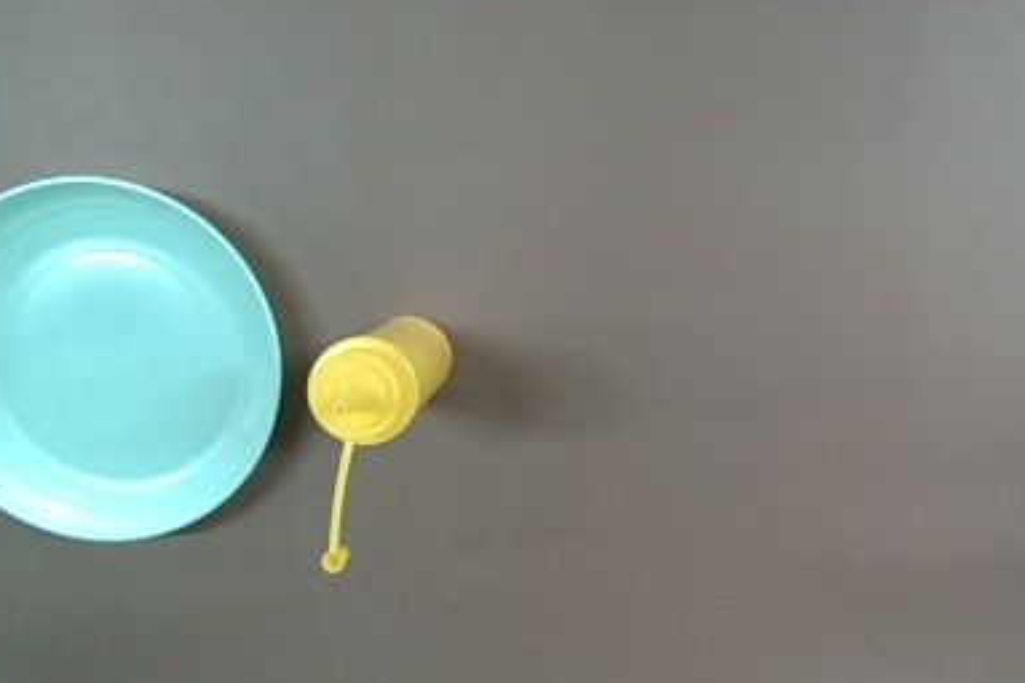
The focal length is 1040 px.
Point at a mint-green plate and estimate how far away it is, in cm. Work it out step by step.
Pixel: (95, 352)
Edges: (93, 178), (93, 539)
Size in pixels = 539 - 178 = 361 px
Physical size ≈ 19.9 cm
Distance = focal length × physical size / size in pixels = 1040 × 19.9 / 361 = 57.3 cm
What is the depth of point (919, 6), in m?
0.571
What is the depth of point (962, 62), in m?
0.577
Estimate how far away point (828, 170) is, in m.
0.583
